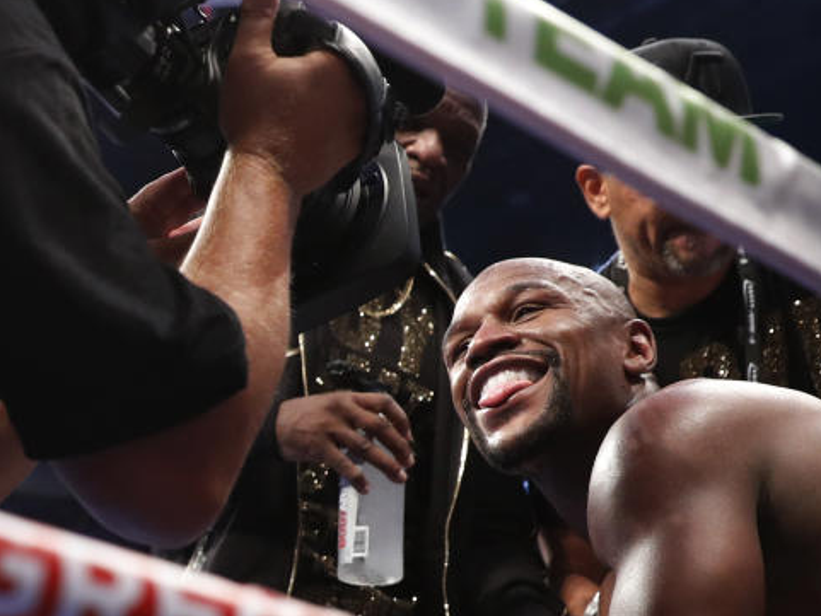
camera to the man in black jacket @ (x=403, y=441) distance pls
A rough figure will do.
2.9 m
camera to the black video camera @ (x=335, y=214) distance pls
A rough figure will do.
2.0 m
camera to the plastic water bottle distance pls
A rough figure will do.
2.8 m
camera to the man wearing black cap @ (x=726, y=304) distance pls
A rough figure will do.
3.3 m
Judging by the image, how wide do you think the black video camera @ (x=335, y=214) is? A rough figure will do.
0.2 m
